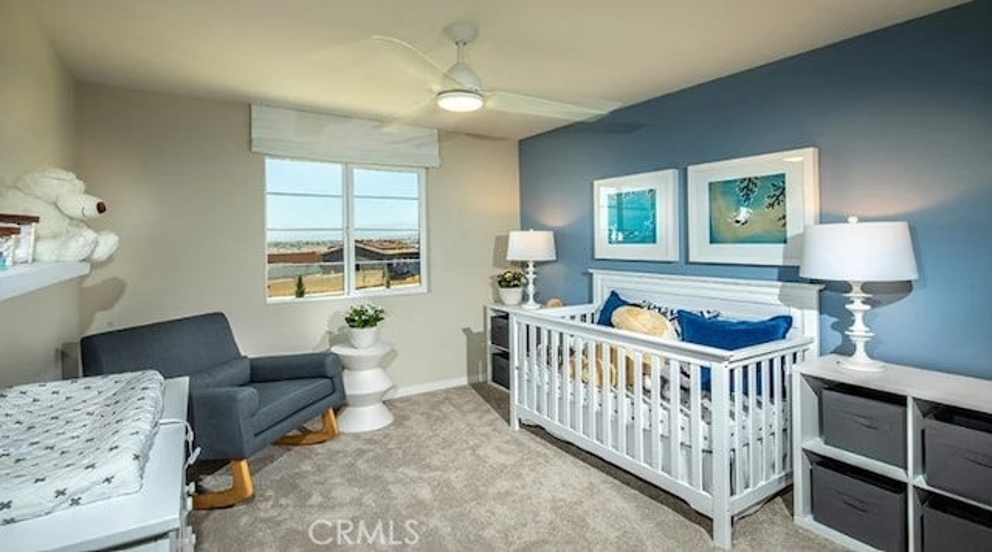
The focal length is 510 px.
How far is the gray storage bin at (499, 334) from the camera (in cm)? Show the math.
Endpoints: (501, 315), (502, 347)
True span ≈ 27.5 cm
Apparent span = √((502 - 501)² + (347 - 315)²) = 32 px
Distance from the camera = focal length · true span / apparent span = 510 · 27.5 / 32 = 438.3 cm
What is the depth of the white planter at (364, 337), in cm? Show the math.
Endpoints: (348, 337), (377, 337)
True span ≈ 20.9 cm
Apparent span = 377 - 348 = 29 px
Distance from the camera = focal length · true span / apparent span = 510 · 20.9 / 29 = 367.6 cm
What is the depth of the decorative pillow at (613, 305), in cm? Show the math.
Endpoints: (620, 296), (597, 324)
True span ≈ 26.0 cm
Apparent span = √((620 - 597)² + (324 - 296)²) = 36 px
Distance from the camera = focal length · true span / apparent span = 510 · 26.0 / 36 = 368.3 cm
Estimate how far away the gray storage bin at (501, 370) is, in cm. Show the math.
Endpoints: (504, 351), (504, 387)
True span ≈ 31.2 cm
Apparent span = 387 - 351 = 36 px
Distance from the camera = focal length · true span / apparent span = 510 · 31.2 / 36 = 442.0 cm
